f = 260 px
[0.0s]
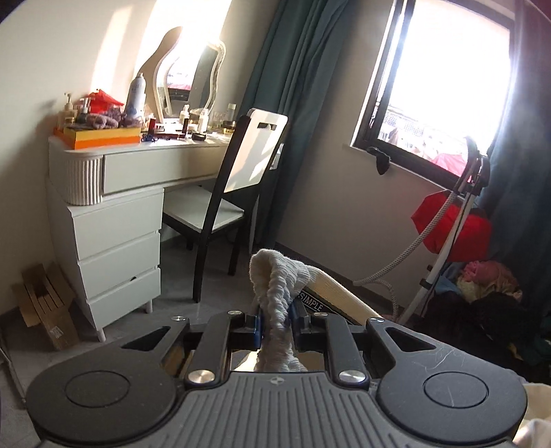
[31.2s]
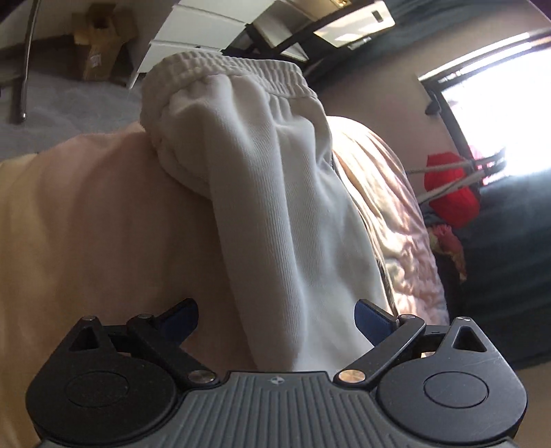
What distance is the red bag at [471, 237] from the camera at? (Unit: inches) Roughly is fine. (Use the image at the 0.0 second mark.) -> ~36 in
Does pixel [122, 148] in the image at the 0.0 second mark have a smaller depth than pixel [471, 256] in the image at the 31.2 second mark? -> yes
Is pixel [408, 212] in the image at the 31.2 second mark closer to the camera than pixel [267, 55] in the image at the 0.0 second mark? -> yes
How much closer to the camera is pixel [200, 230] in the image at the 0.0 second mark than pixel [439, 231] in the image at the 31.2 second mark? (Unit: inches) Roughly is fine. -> 9 in
